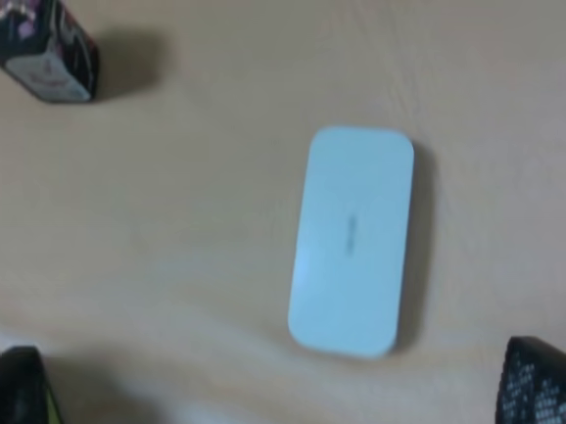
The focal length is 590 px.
> If the hand keeps moving straight where it points, how far until the fingertips are level with the black packet? (Unit: centimetres)
26.7 cm
> I'm the arm. In my wrist camera, how far is the black packet above or below where I'm pointing? (Unit: centimetres)
up by 3.9 cm
> In this picture, the black packet is left of the gripper or right?
left
